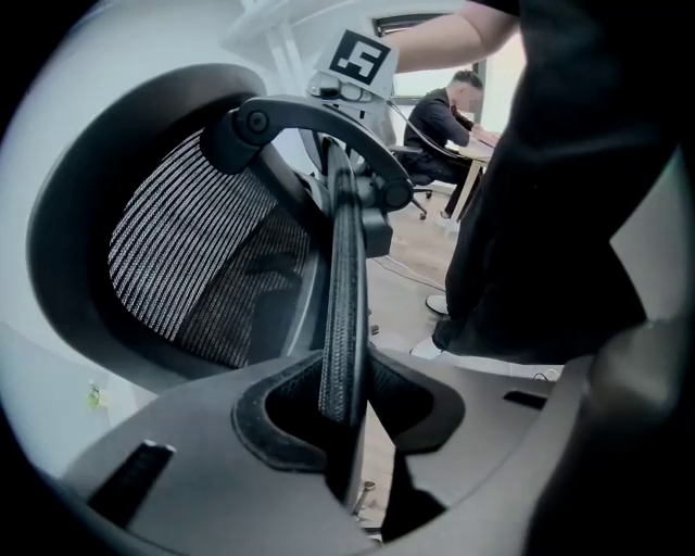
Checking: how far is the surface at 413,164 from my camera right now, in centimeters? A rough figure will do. 106 cm
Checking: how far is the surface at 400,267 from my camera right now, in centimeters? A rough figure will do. 129 cm
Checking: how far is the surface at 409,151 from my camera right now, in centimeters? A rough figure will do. 91 cm
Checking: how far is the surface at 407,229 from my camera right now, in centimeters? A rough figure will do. 149 cm
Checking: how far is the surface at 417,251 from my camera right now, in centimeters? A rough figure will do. 134 cm
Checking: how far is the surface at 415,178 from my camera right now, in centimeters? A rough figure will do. 112 cm
